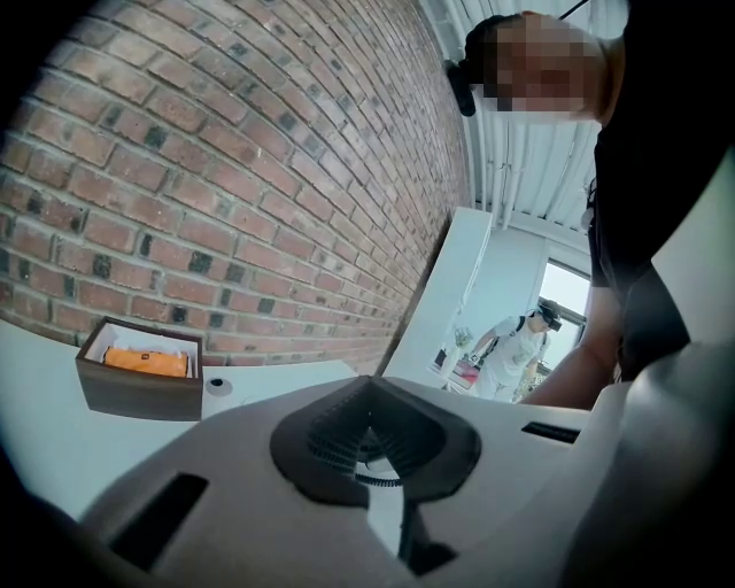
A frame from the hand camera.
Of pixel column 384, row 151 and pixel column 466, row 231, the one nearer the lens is pixel column 384, row 151.
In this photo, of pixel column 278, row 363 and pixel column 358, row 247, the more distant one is pixel column 358, row 247.
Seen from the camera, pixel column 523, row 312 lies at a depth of 174.7cm.
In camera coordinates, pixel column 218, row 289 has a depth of 30.9cm.
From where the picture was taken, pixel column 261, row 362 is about 45.2cm away.
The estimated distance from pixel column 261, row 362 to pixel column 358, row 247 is 49.7cm.
